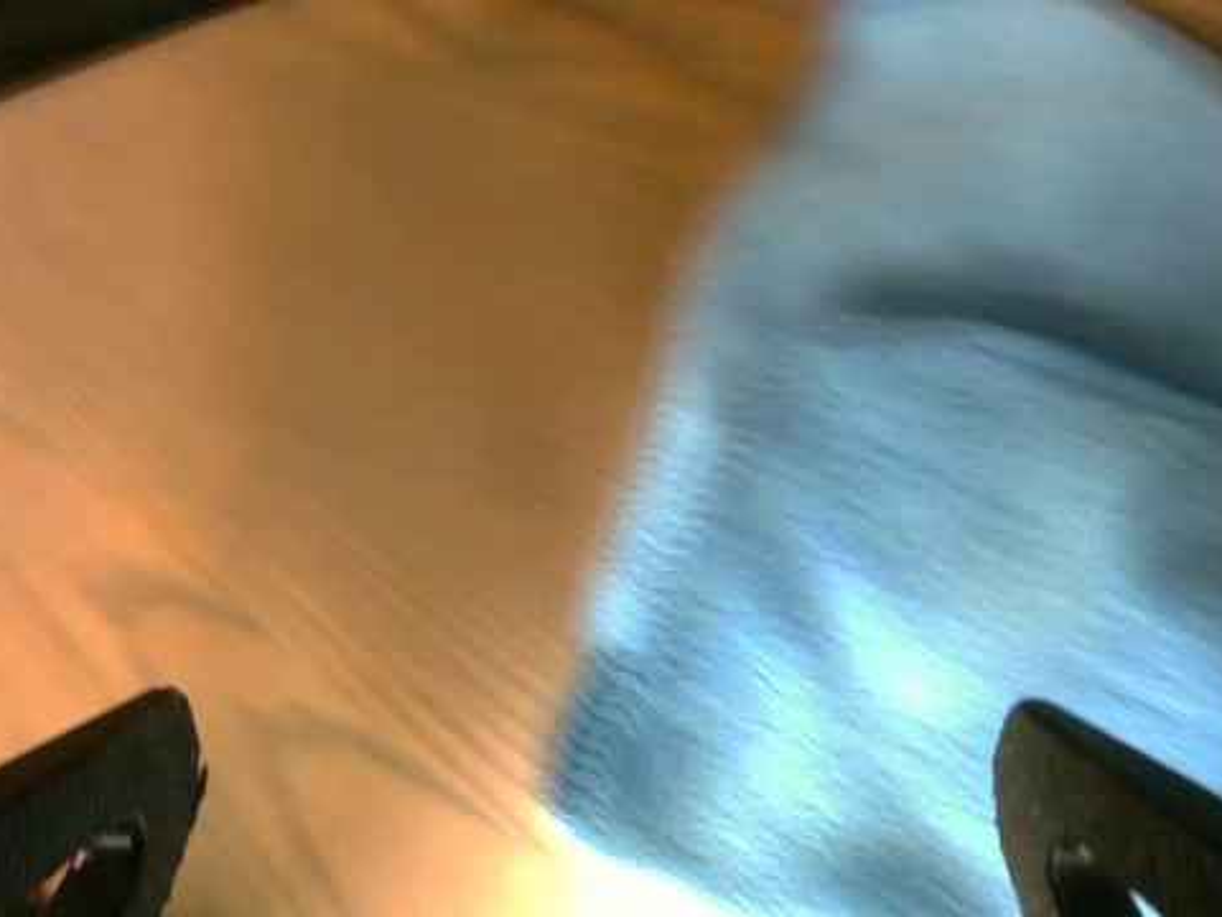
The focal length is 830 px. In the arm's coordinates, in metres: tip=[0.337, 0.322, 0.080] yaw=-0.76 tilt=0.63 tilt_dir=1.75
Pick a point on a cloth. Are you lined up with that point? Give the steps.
Cloth: pixel (1022, 480)
Going straight down, the gripper lands at: (806, 597)
Error right in the image ~ 0.039 m
Error up in the image ~ 0.027 m
Image right, in the arm's axes = (cos(yaw), sin(yaw)) = (cos(-0.76), sin(-0.76)) = (0.725, -0.689)
Image up, in the arm's axes = (-sin(yaw), cos(yaw)) = (0.689, 0.725)
Move = error right * image right + error up * image up = 0.039 * (0.725, -0.689) + 0.027 * (0.689, 0.725) = (0.047, -0.007) m
Goal = tip + move = (0.337, 0.322) + (0.047, -0.007) = (0.384, 0.315) m
Length of the move = sqrt(0.047**2 + (-0.007)**2) = 0.048 m
Lined up (within 0.02 m)? 0.048 >= 0.02, so no
